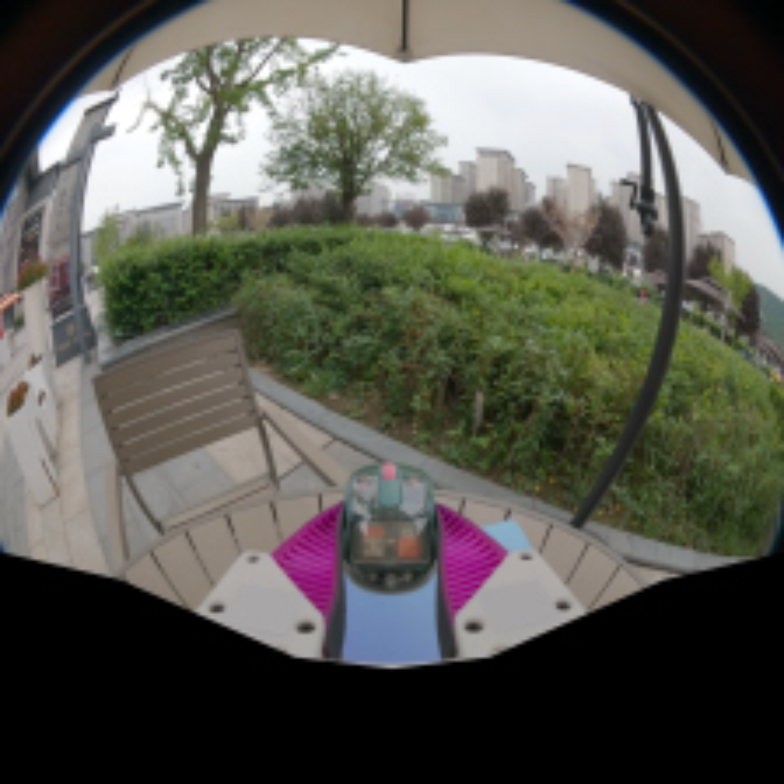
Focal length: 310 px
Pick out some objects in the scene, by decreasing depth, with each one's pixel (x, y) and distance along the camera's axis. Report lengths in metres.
1. green hedge: [169, 281]; 2.218 m
2. brown slatted chair: [197, 390]; 0.716 m
3. light blue paper: [505, 533]; 0.367 m

